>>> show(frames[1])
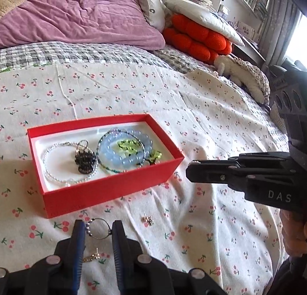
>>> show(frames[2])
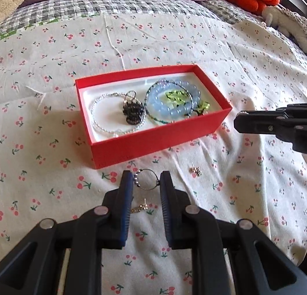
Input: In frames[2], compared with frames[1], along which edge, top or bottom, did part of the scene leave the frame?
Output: Top
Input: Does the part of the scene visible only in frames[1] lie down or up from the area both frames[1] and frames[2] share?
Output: Up
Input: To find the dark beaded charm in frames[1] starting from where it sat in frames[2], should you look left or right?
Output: Left
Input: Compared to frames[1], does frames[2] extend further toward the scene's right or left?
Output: Left
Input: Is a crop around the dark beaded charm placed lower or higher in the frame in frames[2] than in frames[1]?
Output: Higher
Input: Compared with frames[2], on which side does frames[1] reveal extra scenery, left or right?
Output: Right
